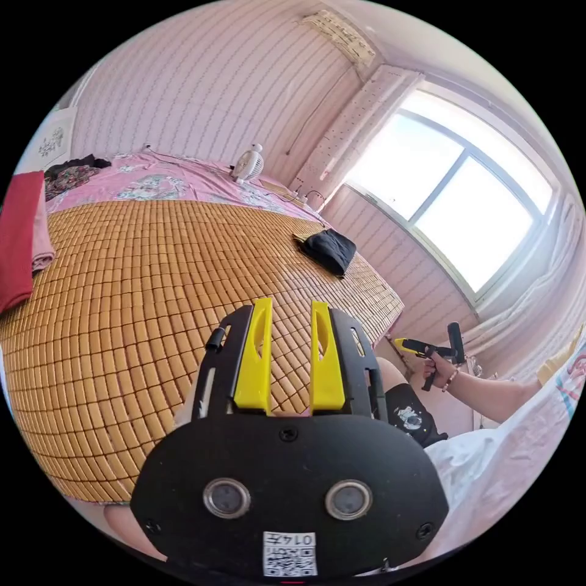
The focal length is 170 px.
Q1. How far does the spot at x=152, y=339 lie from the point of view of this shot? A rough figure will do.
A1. 25 cm

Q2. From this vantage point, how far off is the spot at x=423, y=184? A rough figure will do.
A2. 128 cm

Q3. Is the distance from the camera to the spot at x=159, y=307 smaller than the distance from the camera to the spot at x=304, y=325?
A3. yes

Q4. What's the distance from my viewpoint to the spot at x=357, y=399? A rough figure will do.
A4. 6 cm

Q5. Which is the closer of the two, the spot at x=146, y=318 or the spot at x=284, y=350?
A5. the spot at x=146, y=318

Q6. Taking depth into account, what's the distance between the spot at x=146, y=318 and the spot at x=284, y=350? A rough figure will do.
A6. 31 cm

